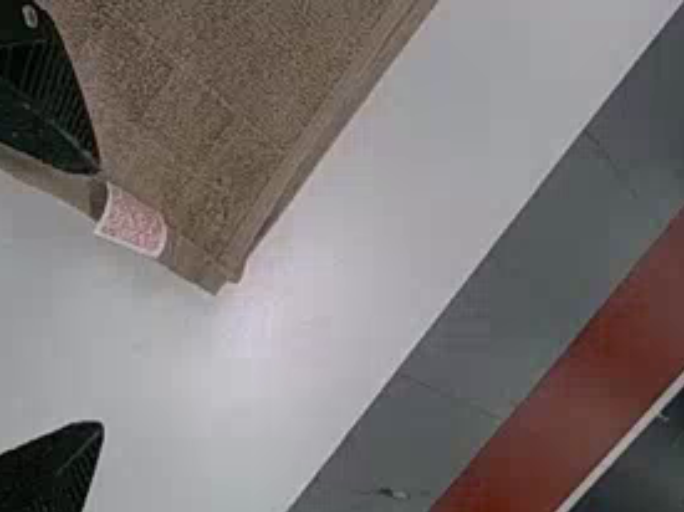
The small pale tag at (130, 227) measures 18 mm across.
